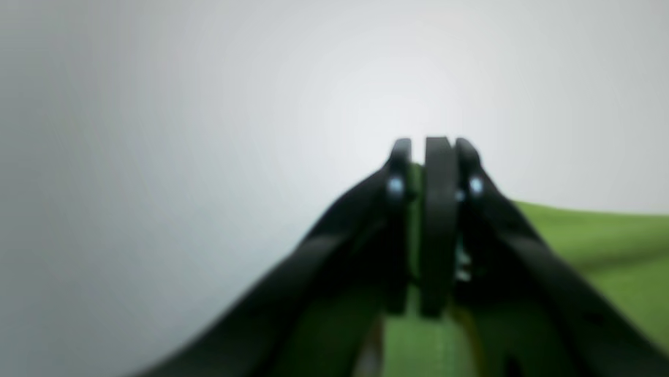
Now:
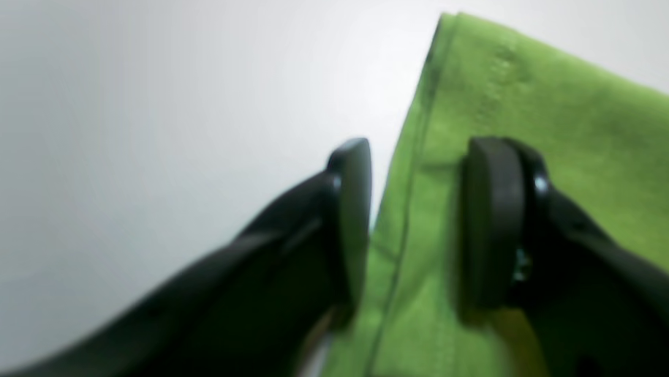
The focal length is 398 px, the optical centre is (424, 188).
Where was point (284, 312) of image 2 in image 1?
on the gripper
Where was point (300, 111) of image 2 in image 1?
out of view
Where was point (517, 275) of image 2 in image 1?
on the gripper
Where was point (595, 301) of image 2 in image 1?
on the gripper
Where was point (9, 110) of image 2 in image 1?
out of view
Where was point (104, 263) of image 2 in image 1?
out of view
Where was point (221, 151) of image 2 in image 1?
out of view
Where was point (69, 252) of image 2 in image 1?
out of view
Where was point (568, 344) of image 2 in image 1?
on the gripper
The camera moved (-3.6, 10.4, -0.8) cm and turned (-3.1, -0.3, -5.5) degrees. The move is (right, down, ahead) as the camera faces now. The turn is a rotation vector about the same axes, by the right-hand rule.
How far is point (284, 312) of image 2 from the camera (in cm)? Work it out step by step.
In image 1: it moves with the camera, so can't triangulate
Depth by eye ~ 7.8 cm
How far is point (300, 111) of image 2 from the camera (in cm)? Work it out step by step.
In image 1: out of view, so can't triangulate
Depth by eye ~ 12.5 cm
